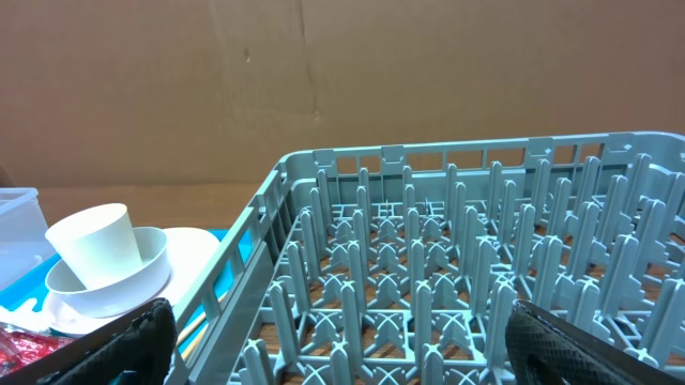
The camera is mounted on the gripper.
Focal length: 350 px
which one's farther from the fingertips, the bowl located at [108, 301] or the small plate located at [194, 244]? Answer: The small plate
Which side of the gripper jaws is the white cup located at [91, 236] on in the image, right or left? Answer: Left
To reach the bowl located at [108, 301] in this image, which way should the white cup located at [91, 236] go vertically? Answer: Down
Would the fingertips undershoot the level of the white cup located at [91, 236] were the gripper moved 89 millimeters forward along its axis? (Y/N) Answer: Y
